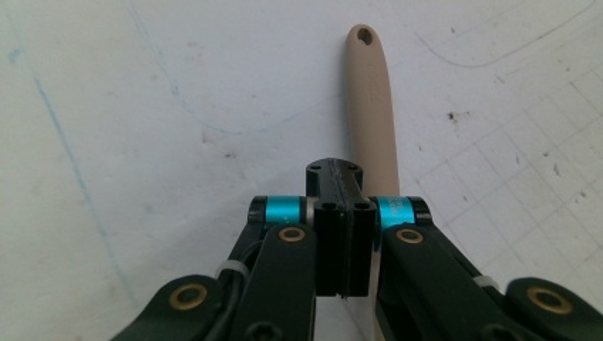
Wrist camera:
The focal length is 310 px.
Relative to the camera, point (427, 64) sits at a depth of seventeen centimetres.
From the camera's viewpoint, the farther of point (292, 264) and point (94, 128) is point (94, 128).
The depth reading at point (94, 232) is thirteen centimetres.
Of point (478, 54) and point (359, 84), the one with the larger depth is point (478, 54).
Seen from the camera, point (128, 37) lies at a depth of sixteen centimetres.
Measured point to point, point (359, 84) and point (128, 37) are twelve centimetres apart.
